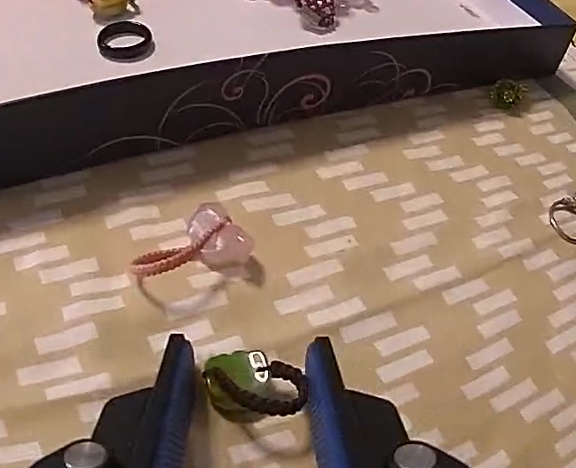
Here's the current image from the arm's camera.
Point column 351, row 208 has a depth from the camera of 6.7 inches.
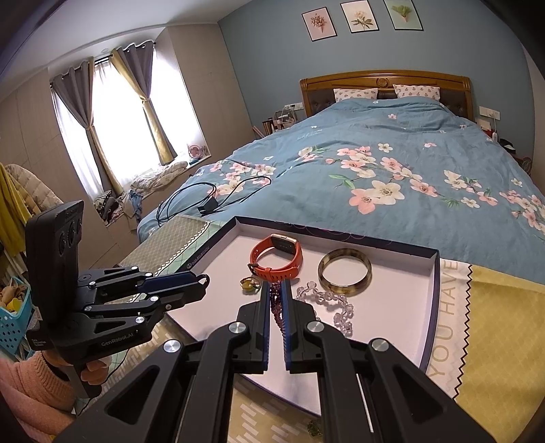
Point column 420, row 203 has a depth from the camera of 15.2 inches.
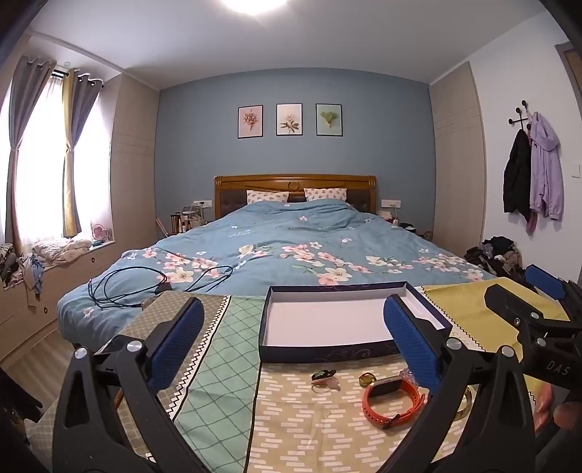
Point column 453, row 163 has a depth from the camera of 75.8 inches.
